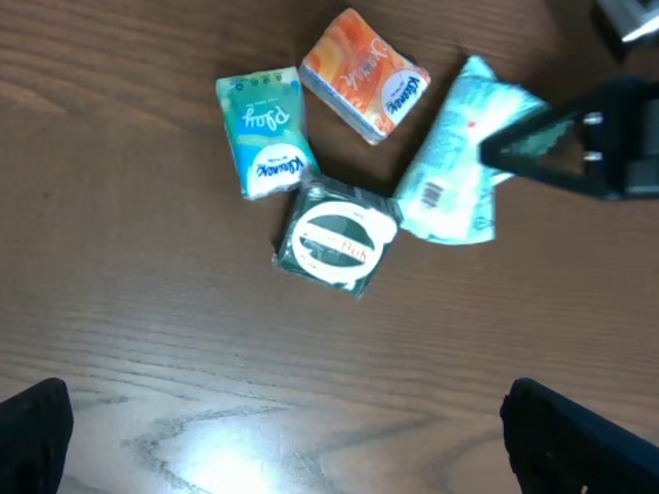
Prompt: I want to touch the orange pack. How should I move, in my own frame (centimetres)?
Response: Right by 5.5 cm / up by 4.1 cm / forward by 23.1 cm.

